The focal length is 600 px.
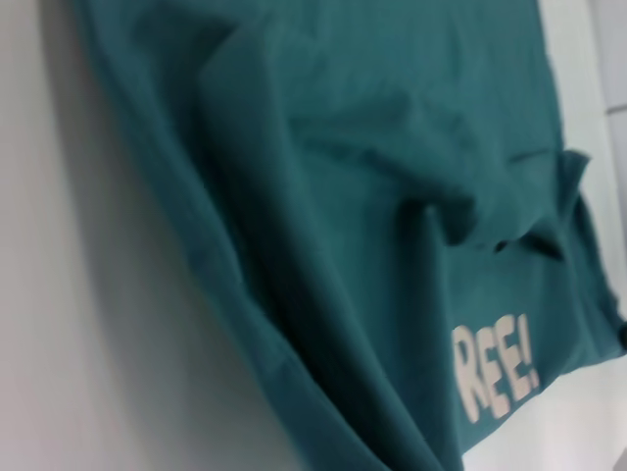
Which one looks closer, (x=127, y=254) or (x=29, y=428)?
(x=29, y=428)

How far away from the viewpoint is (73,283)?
6.35 inches

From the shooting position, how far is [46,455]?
0.150m

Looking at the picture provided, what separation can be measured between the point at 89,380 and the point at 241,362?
58 millimetres

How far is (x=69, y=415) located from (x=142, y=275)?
0.044 m

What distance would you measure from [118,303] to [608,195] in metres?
0.698

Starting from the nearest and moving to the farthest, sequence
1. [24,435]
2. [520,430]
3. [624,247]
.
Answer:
[24,435] < [520,430] < [624,247]

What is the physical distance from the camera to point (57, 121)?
6.45 inches

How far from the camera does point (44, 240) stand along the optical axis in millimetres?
156

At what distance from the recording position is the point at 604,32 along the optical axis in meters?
0.794

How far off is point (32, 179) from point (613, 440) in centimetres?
61.4

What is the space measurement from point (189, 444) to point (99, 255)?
0.065 meters

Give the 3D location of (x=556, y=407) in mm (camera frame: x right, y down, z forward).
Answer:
(194, 130, 467)

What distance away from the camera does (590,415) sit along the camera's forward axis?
21.09 inches

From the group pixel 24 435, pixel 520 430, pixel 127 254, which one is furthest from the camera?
pixel 520 430

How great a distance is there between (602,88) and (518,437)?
21.83 inches

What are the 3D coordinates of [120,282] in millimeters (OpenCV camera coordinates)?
(-54, 12, 173)

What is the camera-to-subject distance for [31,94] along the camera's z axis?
0.159 m

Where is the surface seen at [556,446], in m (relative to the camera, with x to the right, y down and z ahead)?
(0.189, 0.157, 0.456)

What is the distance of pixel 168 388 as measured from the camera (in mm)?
182

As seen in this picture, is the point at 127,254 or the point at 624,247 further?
the point at 624,247

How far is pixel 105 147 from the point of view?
6.86 inches

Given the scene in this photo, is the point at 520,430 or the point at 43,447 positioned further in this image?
the point at 520,430
